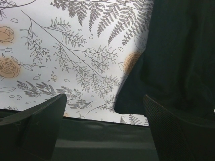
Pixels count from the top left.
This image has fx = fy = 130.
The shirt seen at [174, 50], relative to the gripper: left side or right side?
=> right
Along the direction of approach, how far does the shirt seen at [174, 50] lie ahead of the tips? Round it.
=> 9 cm
